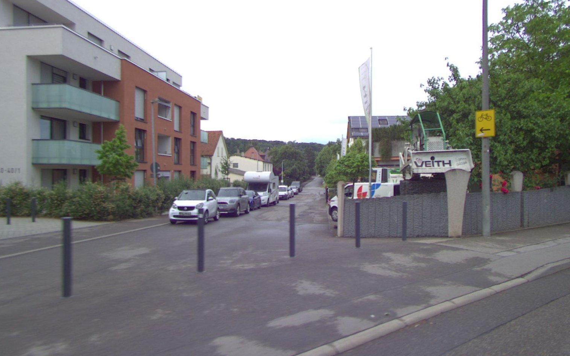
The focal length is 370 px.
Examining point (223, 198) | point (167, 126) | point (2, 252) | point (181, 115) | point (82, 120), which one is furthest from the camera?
point (181, 115)

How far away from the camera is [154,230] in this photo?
13895 millimetres

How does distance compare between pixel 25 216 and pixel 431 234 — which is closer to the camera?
pixel 431 234

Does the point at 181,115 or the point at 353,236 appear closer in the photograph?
the point at 353,236

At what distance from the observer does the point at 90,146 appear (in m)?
21.5

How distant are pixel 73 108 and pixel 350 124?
52.8 meters

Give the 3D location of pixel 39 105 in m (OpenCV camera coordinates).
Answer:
(-13.16, -3.75, 19.87)

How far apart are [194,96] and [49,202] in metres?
24.7

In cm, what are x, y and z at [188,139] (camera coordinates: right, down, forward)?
(-936, -355, 3603)

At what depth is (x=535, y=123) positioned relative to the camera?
12.7 m

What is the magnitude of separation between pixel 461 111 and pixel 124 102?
20.5m

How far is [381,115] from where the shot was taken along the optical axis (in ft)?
227

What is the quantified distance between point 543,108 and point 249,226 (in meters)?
12.7

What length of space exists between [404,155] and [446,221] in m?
3.79

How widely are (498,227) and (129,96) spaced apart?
2322cm

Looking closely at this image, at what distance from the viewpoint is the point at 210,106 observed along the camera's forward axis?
42593 mm

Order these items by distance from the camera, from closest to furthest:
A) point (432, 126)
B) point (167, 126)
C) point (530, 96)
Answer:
point (432, 126)
point (530, 96)
point (167, 126)

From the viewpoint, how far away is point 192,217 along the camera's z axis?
1648 centimetres

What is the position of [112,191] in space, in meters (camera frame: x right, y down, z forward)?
(-7.80, 0.60, 16.86)

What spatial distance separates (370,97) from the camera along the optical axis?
579 inches

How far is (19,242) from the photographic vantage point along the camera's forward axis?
10131 mm

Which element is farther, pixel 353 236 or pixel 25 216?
pixel 25 216

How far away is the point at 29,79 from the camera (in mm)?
19626
